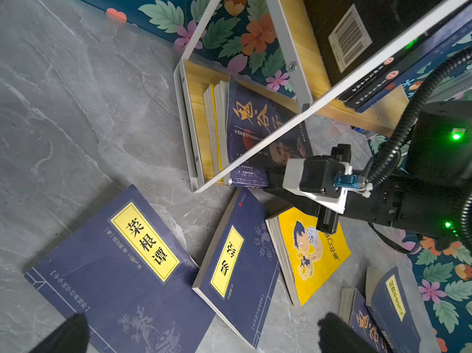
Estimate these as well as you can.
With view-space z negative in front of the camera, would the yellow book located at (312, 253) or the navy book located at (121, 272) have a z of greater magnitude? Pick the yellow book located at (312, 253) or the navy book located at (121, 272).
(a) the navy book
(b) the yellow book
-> b
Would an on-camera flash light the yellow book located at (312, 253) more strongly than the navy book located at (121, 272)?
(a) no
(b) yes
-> a
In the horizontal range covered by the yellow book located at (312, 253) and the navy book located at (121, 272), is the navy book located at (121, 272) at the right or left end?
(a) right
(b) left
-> b
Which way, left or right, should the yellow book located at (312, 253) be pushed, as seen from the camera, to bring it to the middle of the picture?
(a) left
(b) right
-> a
